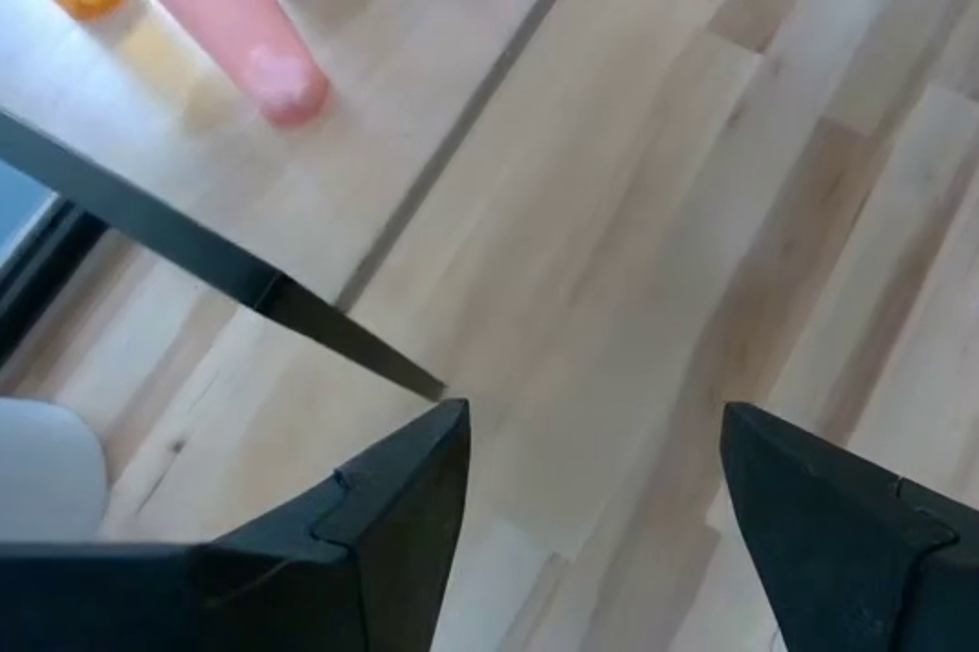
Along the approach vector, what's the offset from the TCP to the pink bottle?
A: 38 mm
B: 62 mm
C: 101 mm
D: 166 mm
B
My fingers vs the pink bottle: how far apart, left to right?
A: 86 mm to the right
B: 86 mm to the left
B
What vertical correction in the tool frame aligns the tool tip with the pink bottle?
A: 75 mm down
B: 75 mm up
B
